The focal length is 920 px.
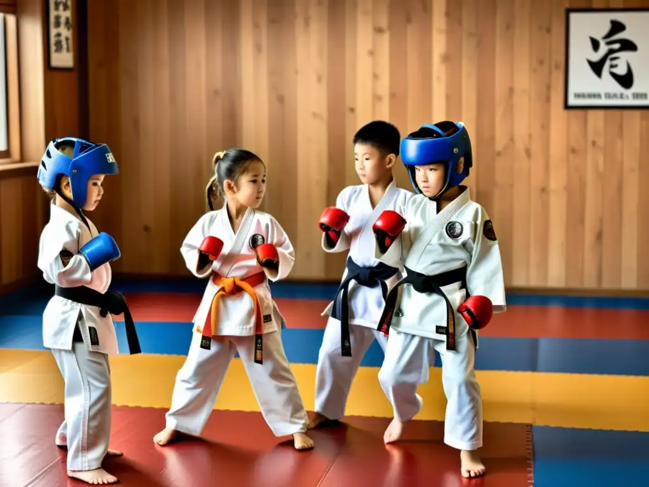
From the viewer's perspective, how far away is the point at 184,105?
7344mm

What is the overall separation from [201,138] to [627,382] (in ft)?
13.1

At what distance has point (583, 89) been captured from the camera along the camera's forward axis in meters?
6.87

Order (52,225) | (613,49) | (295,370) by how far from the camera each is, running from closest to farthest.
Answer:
(52,225)
(295,370)
(613,49)

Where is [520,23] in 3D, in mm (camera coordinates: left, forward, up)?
(-1463, 6887, 1638)

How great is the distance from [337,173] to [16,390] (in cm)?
346

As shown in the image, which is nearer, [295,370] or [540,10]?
[295,370]

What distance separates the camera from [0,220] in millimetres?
6441

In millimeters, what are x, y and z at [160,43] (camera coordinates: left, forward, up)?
(1304, 7324, 1586)

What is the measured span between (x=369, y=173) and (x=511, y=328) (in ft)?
7.76

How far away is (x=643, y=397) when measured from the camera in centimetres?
435

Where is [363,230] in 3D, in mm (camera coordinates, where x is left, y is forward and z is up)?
(-164, 3877, 55)

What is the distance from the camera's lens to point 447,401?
14.0 feet

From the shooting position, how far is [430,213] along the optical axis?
350cm

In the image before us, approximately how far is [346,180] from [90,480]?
14.1 ft

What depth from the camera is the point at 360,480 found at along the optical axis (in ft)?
10.9

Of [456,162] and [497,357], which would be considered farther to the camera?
[497,357]

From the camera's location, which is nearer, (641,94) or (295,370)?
(295,370)

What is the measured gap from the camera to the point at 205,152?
24.1 ft

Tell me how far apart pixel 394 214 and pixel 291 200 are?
3.91m

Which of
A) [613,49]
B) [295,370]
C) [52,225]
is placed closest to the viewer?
[52,225]

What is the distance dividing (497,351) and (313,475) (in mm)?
2162

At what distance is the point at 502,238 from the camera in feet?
23.1
